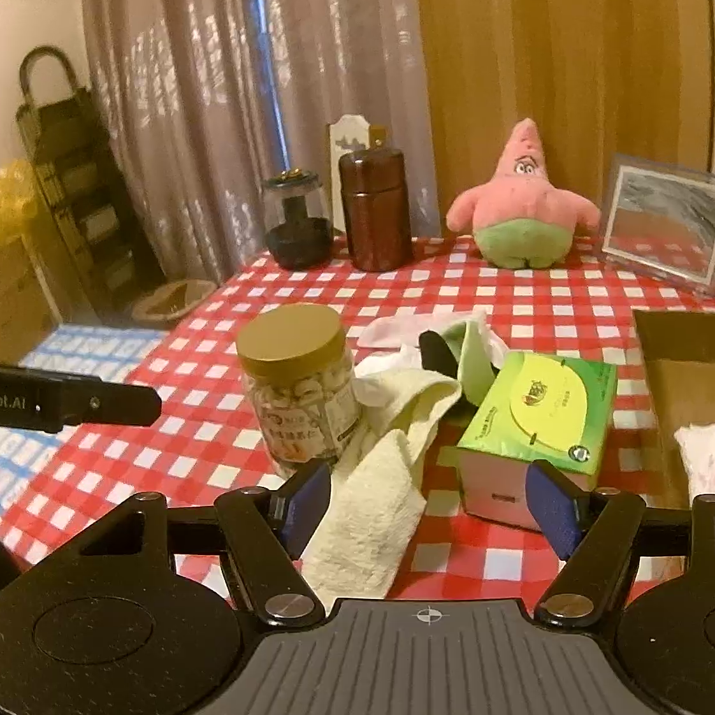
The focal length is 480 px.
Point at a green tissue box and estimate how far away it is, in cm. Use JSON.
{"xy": [548, 406], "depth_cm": 33.6}
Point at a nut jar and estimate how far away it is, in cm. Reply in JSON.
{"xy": [293, 352], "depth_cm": 35.1}
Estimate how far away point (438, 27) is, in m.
0.659
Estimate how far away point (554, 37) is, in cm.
63.0
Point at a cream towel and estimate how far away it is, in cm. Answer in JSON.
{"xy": [353, 556], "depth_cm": 30.7}
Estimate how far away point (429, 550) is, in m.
0.337
